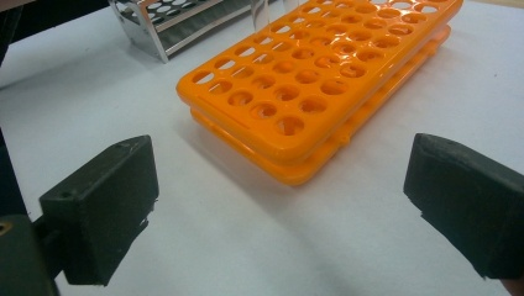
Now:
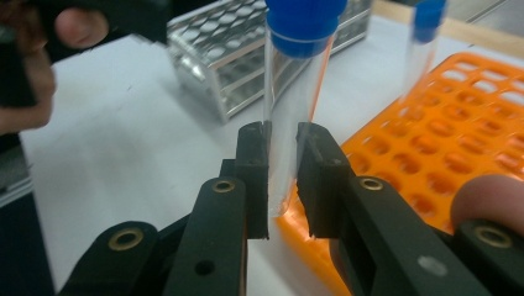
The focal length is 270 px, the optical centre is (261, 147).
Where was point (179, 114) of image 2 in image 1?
[128, 60]
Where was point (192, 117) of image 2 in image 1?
[139, 62]
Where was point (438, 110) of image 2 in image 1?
[318, 15]
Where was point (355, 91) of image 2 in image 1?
hidden
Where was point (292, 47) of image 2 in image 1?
moved
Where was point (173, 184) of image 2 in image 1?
[118, 105]
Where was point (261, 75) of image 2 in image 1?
[193, 20]
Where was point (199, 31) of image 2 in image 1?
out of view
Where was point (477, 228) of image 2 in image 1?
on the gripper
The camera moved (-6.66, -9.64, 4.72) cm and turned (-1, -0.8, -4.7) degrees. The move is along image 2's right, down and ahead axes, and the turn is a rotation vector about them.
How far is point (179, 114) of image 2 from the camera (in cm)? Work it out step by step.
In image 1: (128, 60)
Lens distortion: small
Without the rotation = (128, 60) rotated by (1, 0.8, 4.7) degrees = (140, 45)
Disparity in y = 45 − 114 = -69 px
Pixels from centre = 45 − 147 = -102 px
Depth = (focal length × move down − pixels from centre × move ahead) / disparity = (270 × (-9.64) − (-102) × 4.72) / (-69) = (-2602.8 − (-481.44)) / (-69) = -2121.36 / (-69) = 30.7 cm
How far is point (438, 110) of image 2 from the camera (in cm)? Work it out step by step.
In image 1: (318, 15)
Lens distortion: small
Without the rotation = (318, 15) rotated by (1, 0.8, 4.7) degrees = (333, 14)
Disparity in x = 333 − 438 = -105 px
Pixels from centre = 333 − 261 = 72 px
Depth = (focal length × move right − pixels from centre × move ahead) / disparity = (270 × (-6.66) − 72 × 4.72) / (-105) = (-1798.2 − 339.84) / (-105) = -2138.04 / (-105) = 20.4 cm
